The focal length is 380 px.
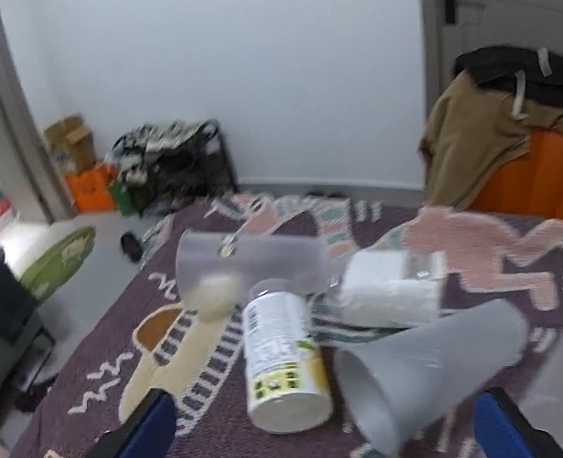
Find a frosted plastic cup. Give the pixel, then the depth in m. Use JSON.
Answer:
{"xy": [425, 373], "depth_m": 0.218}

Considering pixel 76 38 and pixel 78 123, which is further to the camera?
pixel 78 123

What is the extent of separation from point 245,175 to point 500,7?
5.068 ft

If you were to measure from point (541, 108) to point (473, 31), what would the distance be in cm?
72.0

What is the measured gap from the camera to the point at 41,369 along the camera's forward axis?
1396mm

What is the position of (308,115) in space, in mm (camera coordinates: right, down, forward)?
(118, -550, 1754)

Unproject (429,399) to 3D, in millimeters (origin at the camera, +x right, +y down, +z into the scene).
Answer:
(95, 109, 210)

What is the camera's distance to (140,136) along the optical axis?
1916mm

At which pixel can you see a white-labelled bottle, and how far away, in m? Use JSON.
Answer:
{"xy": [394, 290], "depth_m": 0.307}

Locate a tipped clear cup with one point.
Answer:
[252, 267]

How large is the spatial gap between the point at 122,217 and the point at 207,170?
0.846 metres

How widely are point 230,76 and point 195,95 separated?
0.238 metres

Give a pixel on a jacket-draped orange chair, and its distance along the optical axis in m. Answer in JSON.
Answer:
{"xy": [537, 153], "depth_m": 0.801}

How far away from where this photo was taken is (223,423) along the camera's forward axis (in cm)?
29.1

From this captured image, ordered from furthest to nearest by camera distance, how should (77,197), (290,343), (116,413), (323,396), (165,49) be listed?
(77,197), (165,49), (116,413), (290,343), (323,396)

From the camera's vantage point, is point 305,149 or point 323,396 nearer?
point 323,396

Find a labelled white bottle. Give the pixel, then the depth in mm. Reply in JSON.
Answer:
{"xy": [282, 362], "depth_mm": 263}

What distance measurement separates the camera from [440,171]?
3.033 feet

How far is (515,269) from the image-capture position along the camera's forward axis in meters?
0.364

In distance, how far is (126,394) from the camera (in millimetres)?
333

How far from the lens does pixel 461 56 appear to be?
83.4 cm

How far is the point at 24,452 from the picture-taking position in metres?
0.285
